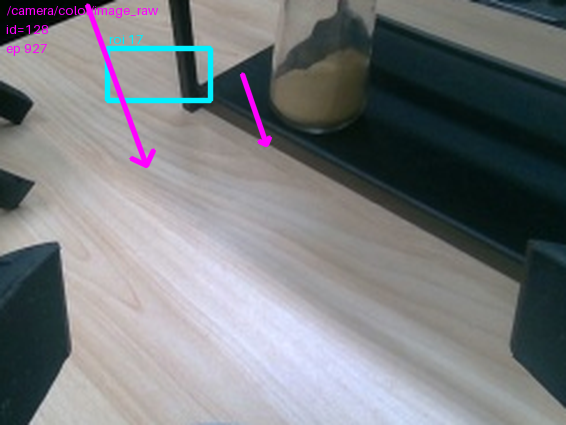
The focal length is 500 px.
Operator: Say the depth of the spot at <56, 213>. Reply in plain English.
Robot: In camera coordinates, the spot at <56, 213> has a depth of 28.4 cm.
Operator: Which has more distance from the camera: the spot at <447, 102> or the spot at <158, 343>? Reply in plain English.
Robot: As for the spot at <158, 343> and the spot at <447, 102>, the farther away is the spot at <447, 102>.
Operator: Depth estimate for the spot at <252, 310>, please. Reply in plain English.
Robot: In this image, the depth of the spot at <252, 310> is roughly 24.6 cm.
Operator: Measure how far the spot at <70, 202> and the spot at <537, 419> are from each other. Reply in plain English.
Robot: The distance separating the spot at <70, 202> and the spot at <537, 419> is roughly 26.3 cm.
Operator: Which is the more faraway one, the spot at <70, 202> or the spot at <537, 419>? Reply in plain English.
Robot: Depth comparison of the spot at <70, 202> and the spot at <537, 419>: the farther is the spot at <70, 202>.
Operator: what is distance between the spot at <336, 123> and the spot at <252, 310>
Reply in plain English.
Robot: Going straight from the spot at <336, 123> to the spot at <252, 310> covers 13.8 cm.
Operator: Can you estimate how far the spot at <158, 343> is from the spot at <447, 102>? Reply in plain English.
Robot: A string stretched from the spot at <447, 102> to the spot at <158, 343> would measure 26.4 cm.
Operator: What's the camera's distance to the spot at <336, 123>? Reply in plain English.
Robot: The camera sees the spot at <336, 123> at a depth of 32.2 cm.
